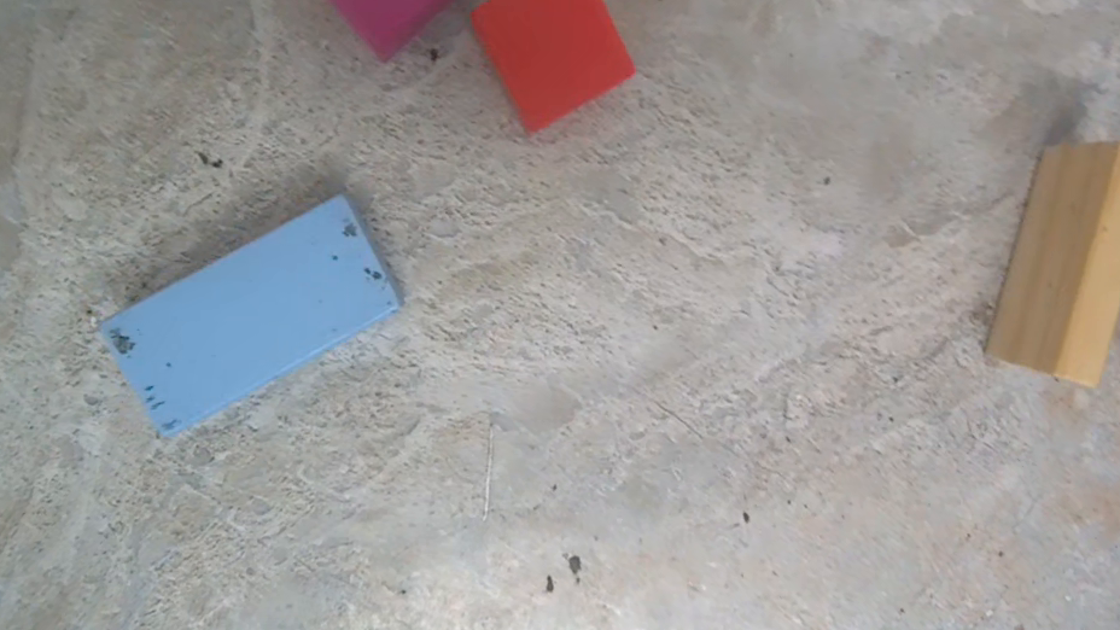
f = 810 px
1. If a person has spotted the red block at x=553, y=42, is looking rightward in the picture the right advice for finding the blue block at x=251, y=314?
No
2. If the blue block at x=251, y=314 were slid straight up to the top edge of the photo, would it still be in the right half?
No
